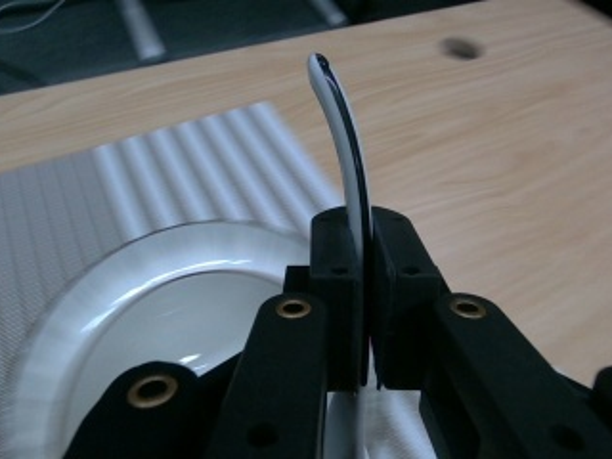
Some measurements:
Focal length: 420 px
Prompt: Does the surface at 111,54 or the white spoon at 343,144 sit farther from the camera?
Response: the surface at 111,54

Prompt: What's the depth of the surface at 146,215 in this frame?
Response: approximately 304 mm

Prompt: What is the distance between the camera and the surface at 20,121?
Response: approximately 356 mm

Prompt: In three-dimensional space, how far apart are the surface at 480,249 and the surface at 155,192?
Response: approximately 246 mm

Prompt: So how far away from us is the surface at 194,257 in this picture?
Response: approximately 259 mm

Prompt: What's the depth of the surface at 155,192 in this frame?
Response: approximately 317 mm

Prompt: Would the surface at 190,226 be farther from the viewpoint than the surface at 480,249?
Response: no

